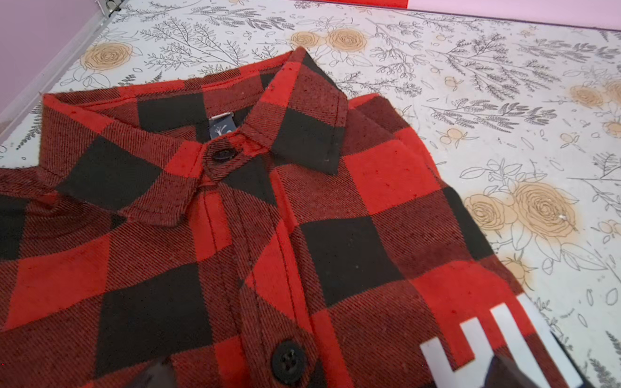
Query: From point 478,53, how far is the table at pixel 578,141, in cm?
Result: ~11.7 cm
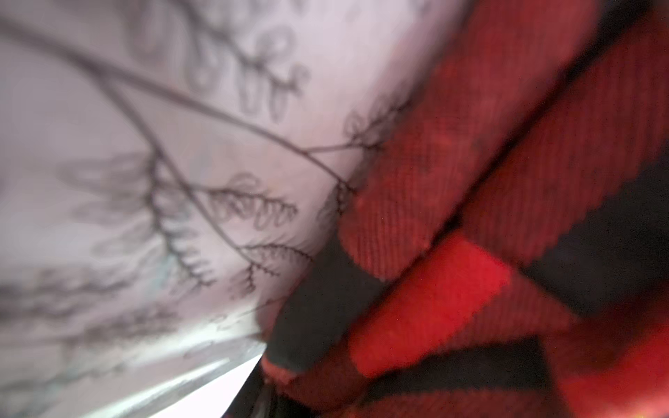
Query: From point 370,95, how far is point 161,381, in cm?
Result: ~7.2 cm
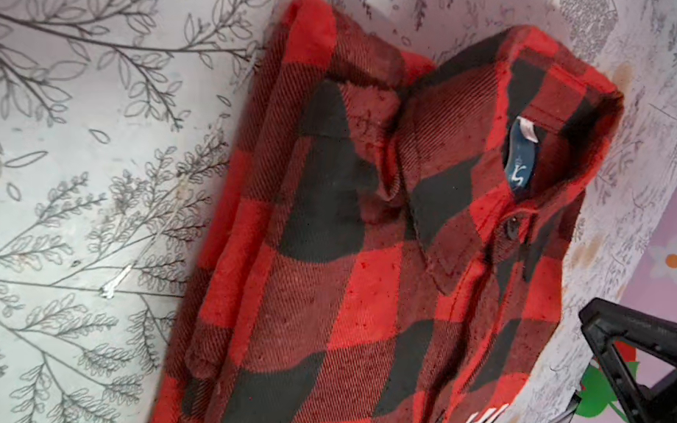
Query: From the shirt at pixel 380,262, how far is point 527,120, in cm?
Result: ~10.3 cm
